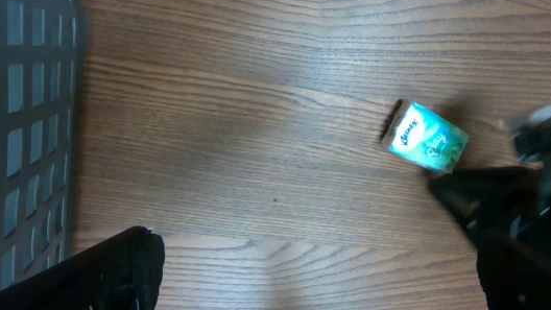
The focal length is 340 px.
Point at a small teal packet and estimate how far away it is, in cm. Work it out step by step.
Pixel: (422, 138)
Endpoints: (414, 162), (437, 115)
Size in the image = √((437 − 414)² + (162 − 115)²) = 52 px
Real size ≈ 5.1 cm
Distance from the camera = focal length × real size / size in the image = 340 × 5.1 / 52 = 33.3 cm
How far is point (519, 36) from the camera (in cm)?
35.5
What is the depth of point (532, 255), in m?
0.075
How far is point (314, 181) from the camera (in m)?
0.349
